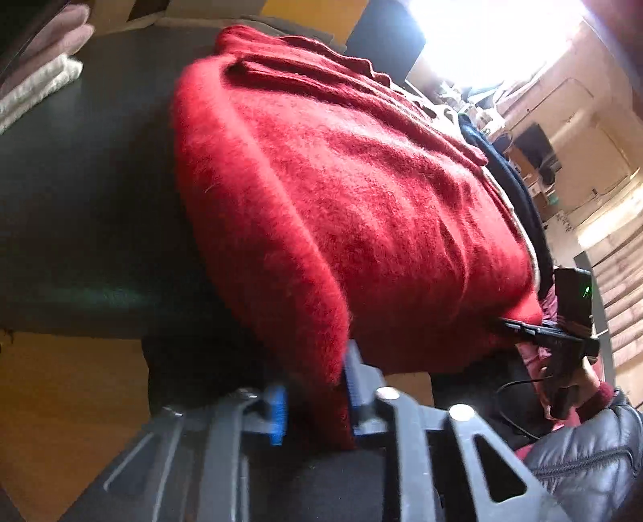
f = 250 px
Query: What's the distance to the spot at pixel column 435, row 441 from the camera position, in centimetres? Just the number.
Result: 6.3
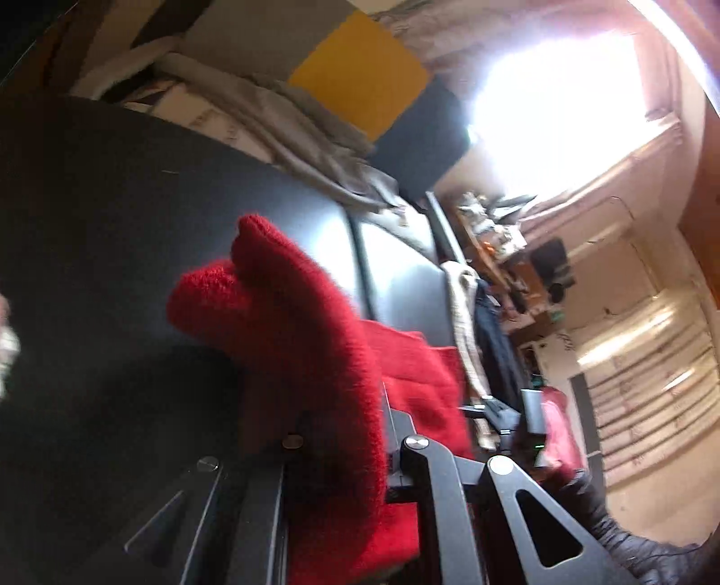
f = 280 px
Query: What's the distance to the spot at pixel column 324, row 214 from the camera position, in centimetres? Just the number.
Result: 41.2
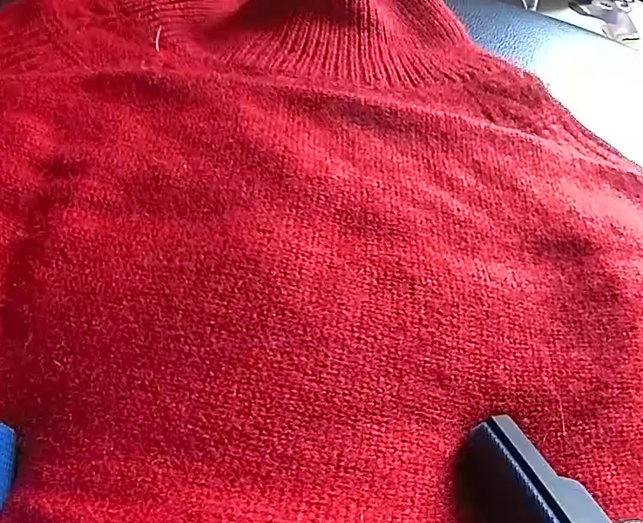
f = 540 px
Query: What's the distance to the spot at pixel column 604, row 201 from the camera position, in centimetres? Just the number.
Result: 16.0
